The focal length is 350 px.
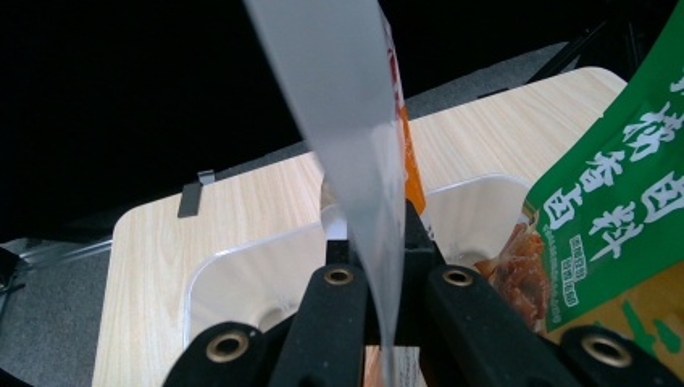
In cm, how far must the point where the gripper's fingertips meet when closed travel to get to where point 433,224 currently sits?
16.8

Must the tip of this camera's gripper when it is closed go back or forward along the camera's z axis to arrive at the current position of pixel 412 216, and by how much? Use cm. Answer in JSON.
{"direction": "back", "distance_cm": 1.9}

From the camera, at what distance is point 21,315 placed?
1.126m

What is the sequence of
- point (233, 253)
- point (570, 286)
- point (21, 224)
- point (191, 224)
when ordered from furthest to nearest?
point (21, 224)
point (191, 224)
point (233, 253)
point (570, 286)

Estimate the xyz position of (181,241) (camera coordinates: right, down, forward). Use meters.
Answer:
(-0.163, 0.049, 0.357)

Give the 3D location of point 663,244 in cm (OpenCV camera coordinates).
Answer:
(11.7, 1.8, 12.6)

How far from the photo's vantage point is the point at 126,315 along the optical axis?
31.6 cm

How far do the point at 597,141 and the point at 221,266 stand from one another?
233 mm

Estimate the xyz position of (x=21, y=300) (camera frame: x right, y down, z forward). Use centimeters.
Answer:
(-105.9, 35.6, 115.5)

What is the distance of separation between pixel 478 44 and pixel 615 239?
105.0 cm

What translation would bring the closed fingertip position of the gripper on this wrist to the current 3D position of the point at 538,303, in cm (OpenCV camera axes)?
(9.3, 5.1, 6.9)

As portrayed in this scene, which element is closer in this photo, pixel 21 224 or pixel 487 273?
pixel 487 273

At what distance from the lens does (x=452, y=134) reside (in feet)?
1.286

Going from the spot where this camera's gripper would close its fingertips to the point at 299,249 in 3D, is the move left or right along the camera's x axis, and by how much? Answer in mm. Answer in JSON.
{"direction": "left", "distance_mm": 39}

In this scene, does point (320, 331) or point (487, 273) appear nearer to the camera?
point (320, 331)

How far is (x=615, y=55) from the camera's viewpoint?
1.053m

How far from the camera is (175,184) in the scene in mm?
1018

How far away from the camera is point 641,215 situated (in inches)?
5.54

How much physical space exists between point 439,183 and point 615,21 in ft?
3.617

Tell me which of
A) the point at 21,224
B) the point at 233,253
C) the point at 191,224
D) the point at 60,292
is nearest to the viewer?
the point at 233,253

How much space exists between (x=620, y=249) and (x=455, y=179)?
214 millimetres

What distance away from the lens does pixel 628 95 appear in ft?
0.562

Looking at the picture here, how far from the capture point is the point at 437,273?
0.238ft

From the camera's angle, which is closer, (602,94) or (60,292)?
(602,94)

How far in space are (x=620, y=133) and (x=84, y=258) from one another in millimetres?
1484

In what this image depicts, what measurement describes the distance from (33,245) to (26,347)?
0.390m

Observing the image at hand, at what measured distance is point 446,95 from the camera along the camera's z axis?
130.0cm
